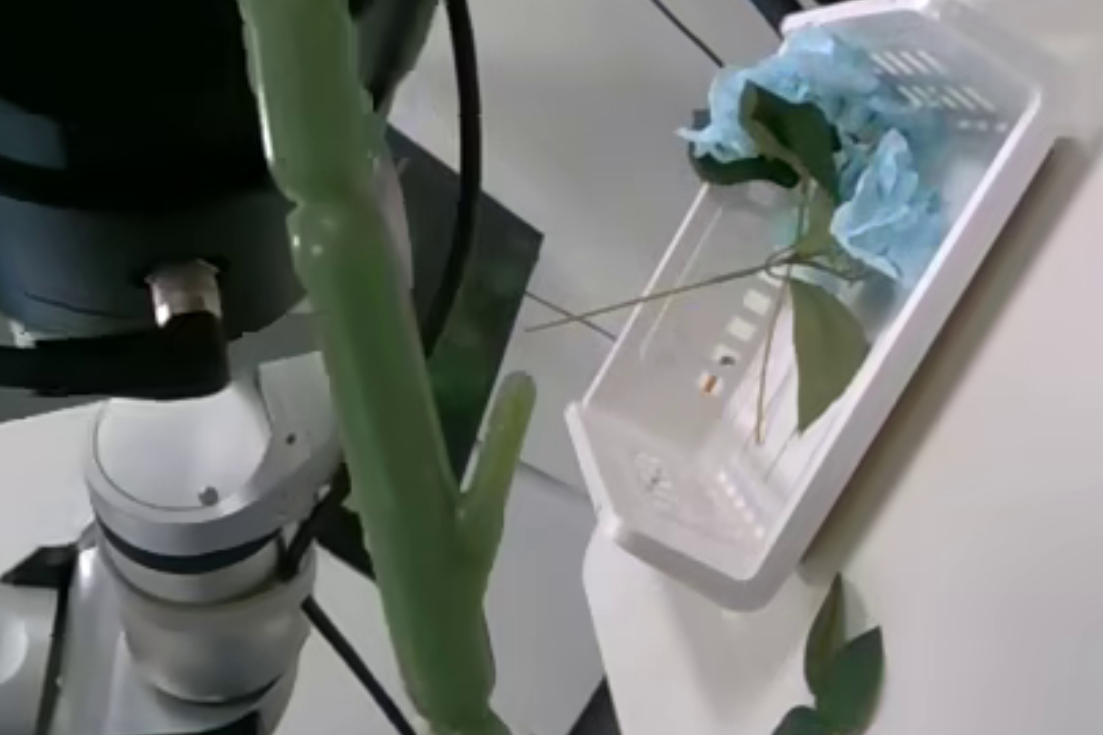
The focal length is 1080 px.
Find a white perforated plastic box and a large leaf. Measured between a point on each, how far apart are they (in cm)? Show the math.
White perforated plastic box: at (682, 442), depth ≈ 85.2 cm
Large leaf: at (848, 690), depth ≈ 55.0 cm
Offset across the image ≈ 9.7 cm
Depth offset = 85.2 − 55.0 = 30.2 cm
Straight-line distance = √(offset across the image² + depth offset²) = √(9.7² + 30.2²) = 31.7 cm
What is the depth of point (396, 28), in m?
0.144
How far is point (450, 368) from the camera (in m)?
1.963
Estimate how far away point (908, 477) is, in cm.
59.9
